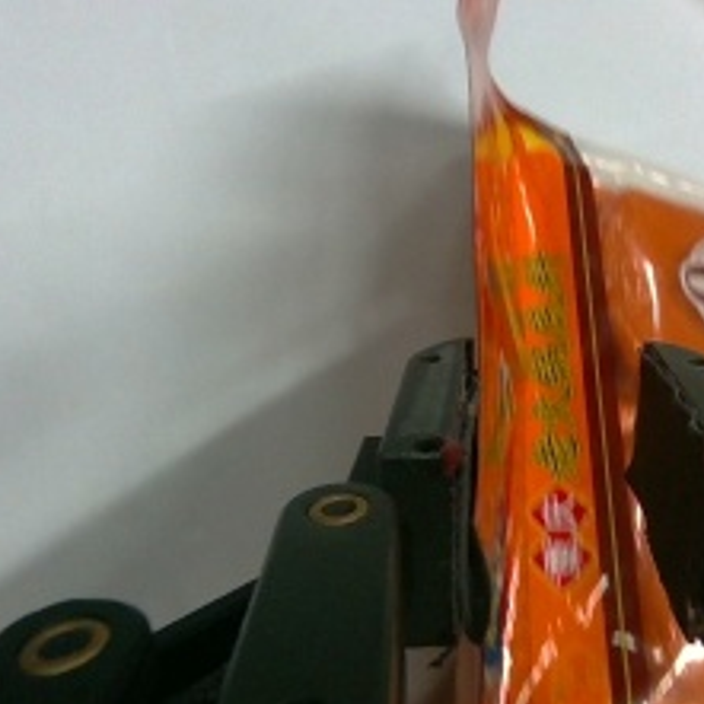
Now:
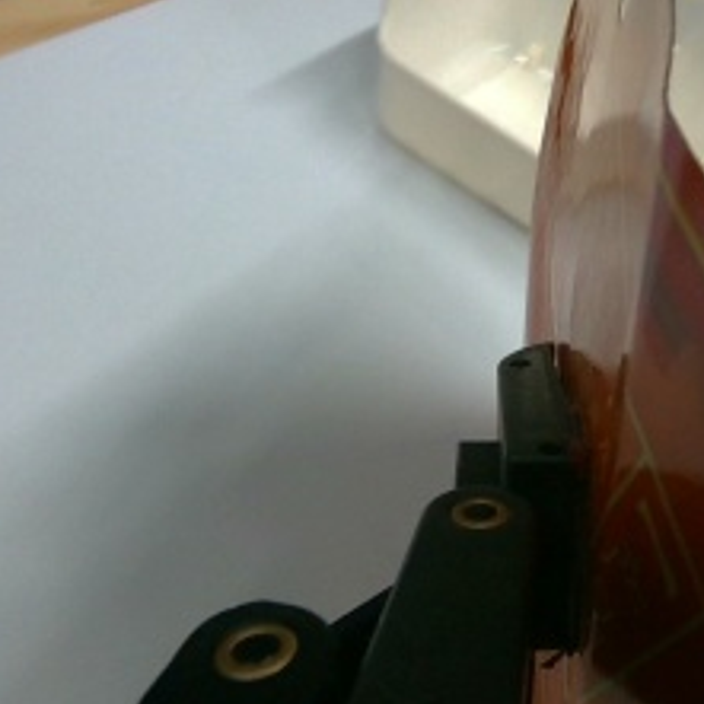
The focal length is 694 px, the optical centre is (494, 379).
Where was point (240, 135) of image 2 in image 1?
out of view
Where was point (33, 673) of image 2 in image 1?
[342, 355]
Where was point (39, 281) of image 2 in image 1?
out of view
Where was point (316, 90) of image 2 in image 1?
out of view
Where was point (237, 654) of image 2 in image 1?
on the gripper
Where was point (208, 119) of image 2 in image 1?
out of view
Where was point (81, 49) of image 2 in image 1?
out of view
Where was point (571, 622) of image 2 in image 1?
on the gripper
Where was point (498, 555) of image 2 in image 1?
on the gripper
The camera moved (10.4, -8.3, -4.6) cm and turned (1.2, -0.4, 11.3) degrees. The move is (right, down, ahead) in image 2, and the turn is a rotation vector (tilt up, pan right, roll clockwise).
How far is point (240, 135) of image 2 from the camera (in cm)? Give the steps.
Match in image 1: out of view, so can't triangulate
Depth by eye: about 34.1 cm
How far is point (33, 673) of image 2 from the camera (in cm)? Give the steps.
Match in image 1: (342, 355)
Lens distortion: small
Corrected for the turn = (342, 355) rotated by (-1.2, 0.4, -11.3) degrees = (347, 399)
Parallax in x = 347 - 33 = 314 px
Pixels from centre = 347 - 494 = -147 px
Depth = (focal length * move right - pixels from centre * move ahead) / parallax = (694 * 10.4 - (-147) * (-4.6)) / 314 = (7217.6 - 676.2) / 314 = 6541.4 / 314 = 20.8 cm
